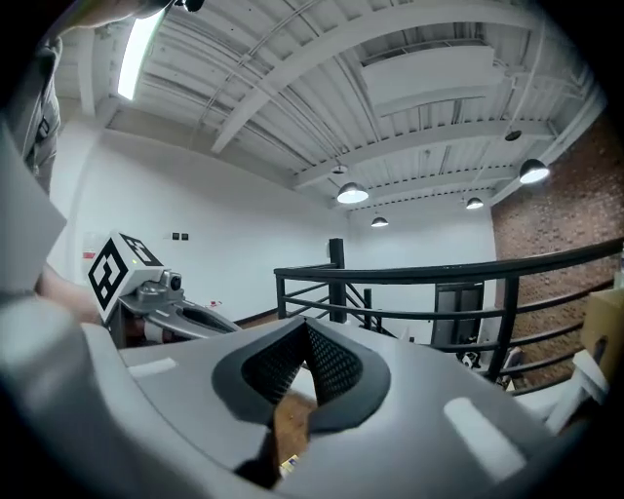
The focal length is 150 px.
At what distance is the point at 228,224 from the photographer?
2166mm

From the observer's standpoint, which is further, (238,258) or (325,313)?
(238,258)

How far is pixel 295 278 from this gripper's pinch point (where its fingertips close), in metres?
0.99

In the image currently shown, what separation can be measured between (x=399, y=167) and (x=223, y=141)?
3673mm

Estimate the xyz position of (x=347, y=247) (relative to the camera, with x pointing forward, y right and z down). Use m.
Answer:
(6.011, 1.660, 0.105)

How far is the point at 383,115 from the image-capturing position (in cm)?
138.9

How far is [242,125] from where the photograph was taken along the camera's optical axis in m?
1.48

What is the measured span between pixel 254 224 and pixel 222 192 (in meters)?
0.78

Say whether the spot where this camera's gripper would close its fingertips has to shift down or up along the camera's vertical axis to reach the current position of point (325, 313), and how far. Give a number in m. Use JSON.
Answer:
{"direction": "down", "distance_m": 0.790}

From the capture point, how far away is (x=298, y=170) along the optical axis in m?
3.20

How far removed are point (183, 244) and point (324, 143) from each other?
2773mm

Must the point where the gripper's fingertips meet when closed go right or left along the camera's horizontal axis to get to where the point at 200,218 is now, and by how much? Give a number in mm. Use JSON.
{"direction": "left", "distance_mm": 1525}

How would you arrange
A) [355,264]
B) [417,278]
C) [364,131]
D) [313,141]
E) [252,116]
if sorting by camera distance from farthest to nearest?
1. [355,264]
2. [313,141]
3. [364,131]
4. [252,116]
5. [417,278]

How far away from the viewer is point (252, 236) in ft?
8.22

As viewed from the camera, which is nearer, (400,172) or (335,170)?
(335,170)

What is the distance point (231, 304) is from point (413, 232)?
6.12 metres

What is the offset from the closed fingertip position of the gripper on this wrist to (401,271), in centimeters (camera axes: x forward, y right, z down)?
(53.5, 46.3, 7.8)

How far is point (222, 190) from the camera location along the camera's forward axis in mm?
2086

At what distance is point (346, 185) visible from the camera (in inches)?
88.37

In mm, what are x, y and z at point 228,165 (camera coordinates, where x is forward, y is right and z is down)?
(2137, -1335, -1342)

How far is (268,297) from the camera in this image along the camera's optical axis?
2.70m

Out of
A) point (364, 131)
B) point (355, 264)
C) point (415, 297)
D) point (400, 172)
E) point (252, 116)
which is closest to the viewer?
point (252, 116)

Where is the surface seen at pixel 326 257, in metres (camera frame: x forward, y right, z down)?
(4.505, 0.566, 0.410)

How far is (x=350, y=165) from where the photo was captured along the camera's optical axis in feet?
8.36

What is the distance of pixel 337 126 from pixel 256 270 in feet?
9.17

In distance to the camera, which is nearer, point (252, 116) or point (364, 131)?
point (252, 116)

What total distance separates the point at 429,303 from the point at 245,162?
7.07 metres
